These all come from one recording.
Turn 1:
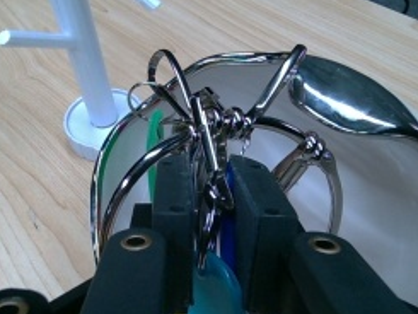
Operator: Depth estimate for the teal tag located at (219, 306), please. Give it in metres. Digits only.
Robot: 0.086
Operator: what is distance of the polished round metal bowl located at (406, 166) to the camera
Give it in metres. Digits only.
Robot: 0.128
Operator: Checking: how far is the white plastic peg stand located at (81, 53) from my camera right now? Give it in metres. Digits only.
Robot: 0.207
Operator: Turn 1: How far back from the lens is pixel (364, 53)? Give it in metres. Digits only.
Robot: 0.320
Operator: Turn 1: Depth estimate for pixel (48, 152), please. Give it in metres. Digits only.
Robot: 0.260
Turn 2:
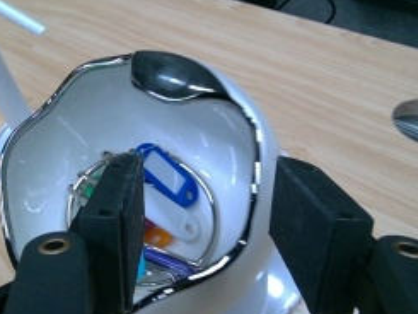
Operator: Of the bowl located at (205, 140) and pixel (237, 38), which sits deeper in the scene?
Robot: pixel (237, 38)
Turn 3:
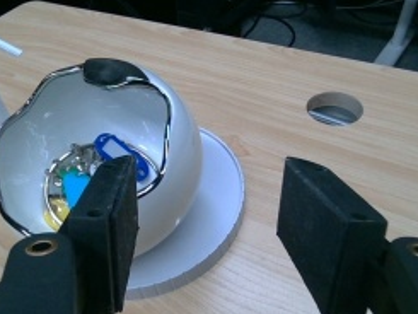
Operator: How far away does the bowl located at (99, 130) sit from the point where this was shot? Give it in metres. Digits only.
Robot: 0.286
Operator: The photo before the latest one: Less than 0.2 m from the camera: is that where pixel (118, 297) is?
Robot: Yes
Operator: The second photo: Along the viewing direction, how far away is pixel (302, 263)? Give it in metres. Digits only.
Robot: 0.089
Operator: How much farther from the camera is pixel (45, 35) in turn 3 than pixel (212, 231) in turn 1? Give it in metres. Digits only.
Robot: 0.430
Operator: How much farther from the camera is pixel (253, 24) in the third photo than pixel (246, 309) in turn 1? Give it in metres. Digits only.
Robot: 1.741
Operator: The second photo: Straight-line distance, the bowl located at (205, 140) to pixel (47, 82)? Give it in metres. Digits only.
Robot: 0.216
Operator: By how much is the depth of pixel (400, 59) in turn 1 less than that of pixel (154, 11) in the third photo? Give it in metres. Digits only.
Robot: 1.358
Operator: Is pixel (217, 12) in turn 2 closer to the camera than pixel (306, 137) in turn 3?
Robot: No
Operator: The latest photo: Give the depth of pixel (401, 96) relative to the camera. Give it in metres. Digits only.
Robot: 0.363
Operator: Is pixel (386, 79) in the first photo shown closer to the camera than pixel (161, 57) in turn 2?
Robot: No
